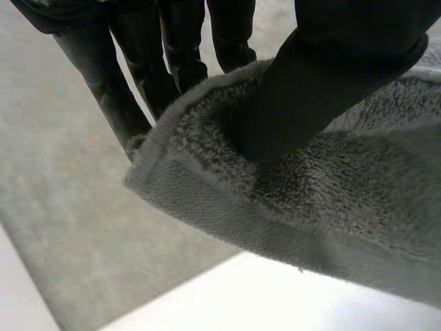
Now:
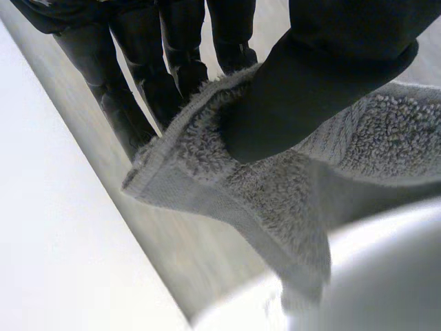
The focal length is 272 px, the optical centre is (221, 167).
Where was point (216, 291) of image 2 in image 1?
[92, 292]
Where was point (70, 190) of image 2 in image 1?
out of view
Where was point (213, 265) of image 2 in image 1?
[92, 269]
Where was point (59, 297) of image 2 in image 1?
out of view
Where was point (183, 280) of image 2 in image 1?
[60, 282]
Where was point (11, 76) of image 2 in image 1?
out of view
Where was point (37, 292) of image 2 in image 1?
out of view
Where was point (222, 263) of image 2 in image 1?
[101, 268]
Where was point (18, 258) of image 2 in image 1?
out of view
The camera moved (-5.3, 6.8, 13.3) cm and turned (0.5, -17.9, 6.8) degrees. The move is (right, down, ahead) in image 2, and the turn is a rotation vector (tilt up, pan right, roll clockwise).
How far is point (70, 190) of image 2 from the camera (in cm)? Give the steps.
In image 1: out of view, so can't triangulate
Depth ≈ 55.7 cm
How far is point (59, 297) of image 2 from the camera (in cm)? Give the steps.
In image 1: out of view, so can't triangulate
Depth ≈ 44.9 cm
